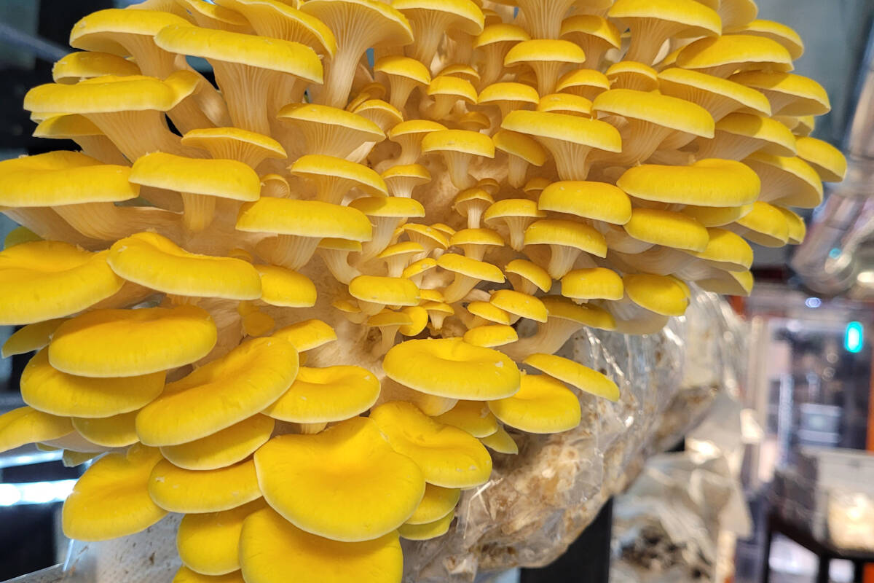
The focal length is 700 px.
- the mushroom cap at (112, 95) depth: 0.201 m
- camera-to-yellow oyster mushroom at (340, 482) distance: 0.211 m
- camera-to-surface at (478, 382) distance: 0.218 m
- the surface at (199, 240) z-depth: 0.246 m
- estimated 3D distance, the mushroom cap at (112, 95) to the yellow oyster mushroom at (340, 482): 0.132 m
